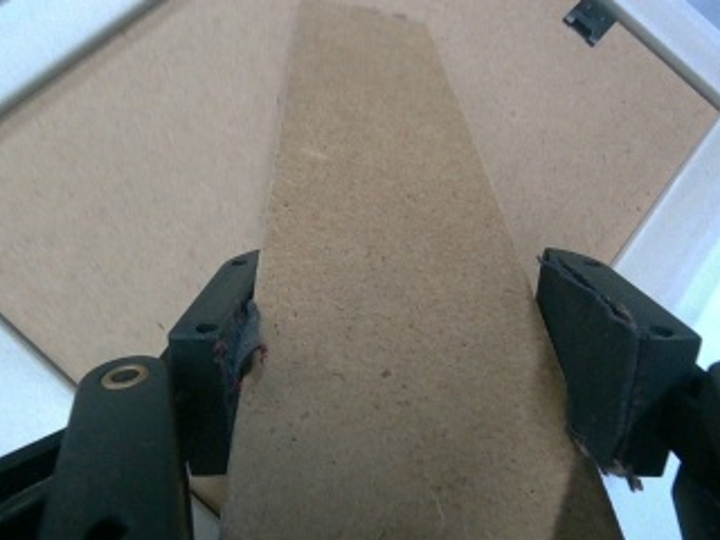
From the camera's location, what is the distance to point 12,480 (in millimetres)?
60

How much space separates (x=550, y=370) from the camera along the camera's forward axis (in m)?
0.087

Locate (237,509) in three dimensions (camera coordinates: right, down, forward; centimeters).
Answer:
(-1.7, 3.3, 6.7)

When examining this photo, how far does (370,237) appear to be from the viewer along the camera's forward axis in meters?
0.102

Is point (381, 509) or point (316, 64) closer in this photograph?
point (381, 509)

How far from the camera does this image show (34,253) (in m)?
0.149

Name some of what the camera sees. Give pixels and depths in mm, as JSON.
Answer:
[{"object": "stand", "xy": [394, 282], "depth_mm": 95}]

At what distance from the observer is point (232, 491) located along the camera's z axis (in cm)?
6.9

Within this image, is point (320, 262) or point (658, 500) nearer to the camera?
point (320, 262)

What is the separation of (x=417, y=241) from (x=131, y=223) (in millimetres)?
98

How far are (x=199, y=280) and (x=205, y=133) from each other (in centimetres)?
5.1

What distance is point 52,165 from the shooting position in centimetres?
15.8

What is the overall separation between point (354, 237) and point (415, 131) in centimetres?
5.1

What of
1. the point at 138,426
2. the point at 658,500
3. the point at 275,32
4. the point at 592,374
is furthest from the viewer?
the point at 275,32

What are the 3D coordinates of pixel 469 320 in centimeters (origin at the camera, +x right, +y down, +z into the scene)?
(2.0, 1.0, 9.2)

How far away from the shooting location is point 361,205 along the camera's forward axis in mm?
109

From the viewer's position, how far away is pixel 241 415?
0.075 metres

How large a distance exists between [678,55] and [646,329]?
19.2cm
